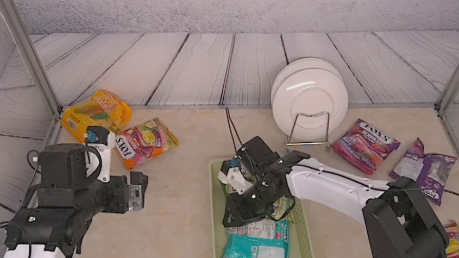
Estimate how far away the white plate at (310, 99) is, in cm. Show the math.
True size ≈ 19.9 cm
Endpoints: (271, 99), (348, 99)
Size in pixels = 348 - 271 = 77 px
Focal length ≈ 410 px
Distance from the camera = focal length × true size / size in pixels = 410 × 19.9 / 77 = 106.0 cm
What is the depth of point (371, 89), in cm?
123.1
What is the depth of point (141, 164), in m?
1.096
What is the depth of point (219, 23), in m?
1.054
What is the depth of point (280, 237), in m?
0.934
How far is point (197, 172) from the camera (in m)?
1.088
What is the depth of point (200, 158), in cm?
111.9
